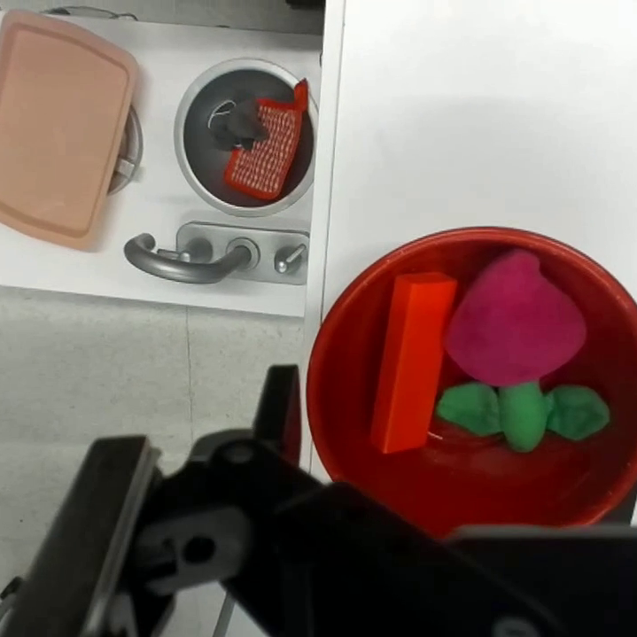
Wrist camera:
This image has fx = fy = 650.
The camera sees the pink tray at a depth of 69 cm.
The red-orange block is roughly 3 cm across.
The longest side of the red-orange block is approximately 9 cm.
